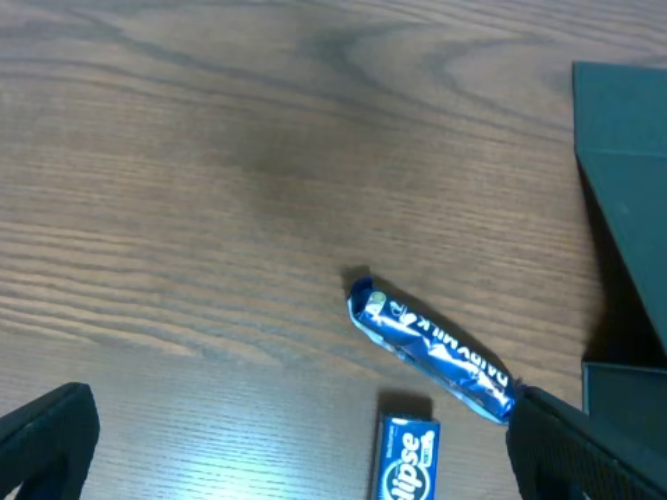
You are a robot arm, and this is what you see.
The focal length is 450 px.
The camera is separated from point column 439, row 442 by 327 mm.
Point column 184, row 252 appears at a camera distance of 329 mm.
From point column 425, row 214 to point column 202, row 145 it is 181 mm.
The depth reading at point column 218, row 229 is 335 mm.
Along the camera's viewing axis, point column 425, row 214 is 353 mm out.
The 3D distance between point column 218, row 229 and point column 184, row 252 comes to 31 mm.
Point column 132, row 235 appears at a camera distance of 327 mm.
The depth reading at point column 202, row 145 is 344 mm.
